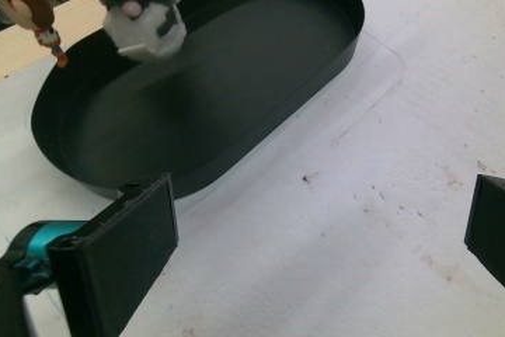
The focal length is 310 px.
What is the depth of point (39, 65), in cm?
26.3
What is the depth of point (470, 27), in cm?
32.6
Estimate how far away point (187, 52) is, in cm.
27.7
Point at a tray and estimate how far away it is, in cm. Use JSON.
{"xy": [204, 106], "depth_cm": 25.3}
